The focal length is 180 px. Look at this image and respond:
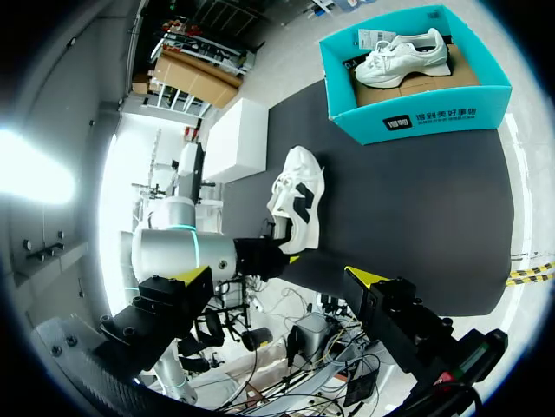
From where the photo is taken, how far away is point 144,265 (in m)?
0.22

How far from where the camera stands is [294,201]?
43.7 cm

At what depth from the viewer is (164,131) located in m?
4.01

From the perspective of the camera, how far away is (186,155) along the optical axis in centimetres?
167.7

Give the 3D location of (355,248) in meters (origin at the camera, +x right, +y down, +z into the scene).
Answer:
(0.193, 0.110, 0.425)

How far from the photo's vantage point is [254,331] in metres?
1.67

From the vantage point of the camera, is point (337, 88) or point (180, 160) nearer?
point (337, 88)

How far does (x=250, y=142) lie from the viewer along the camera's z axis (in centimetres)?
68.3

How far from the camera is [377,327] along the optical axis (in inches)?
2.55

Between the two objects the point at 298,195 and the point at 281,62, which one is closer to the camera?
the point at 298,195

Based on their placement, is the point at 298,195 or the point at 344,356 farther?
the point at 344,356

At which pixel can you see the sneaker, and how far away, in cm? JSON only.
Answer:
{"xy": [299, 204], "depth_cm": 44.0}

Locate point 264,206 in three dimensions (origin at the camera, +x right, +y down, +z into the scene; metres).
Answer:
(-0.056, 0.005, 0.719)

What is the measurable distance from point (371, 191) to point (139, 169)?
4.94 meters

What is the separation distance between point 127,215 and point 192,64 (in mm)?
3586

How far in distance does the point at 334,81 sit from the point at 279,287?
1.75 m

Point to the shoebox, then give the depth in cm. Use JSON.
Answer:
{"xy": [417, 122], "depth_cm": 26.0}

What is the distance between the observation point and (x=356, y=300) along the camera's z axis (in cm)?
9.2

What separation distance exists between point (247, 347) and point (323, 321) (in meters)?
1.16
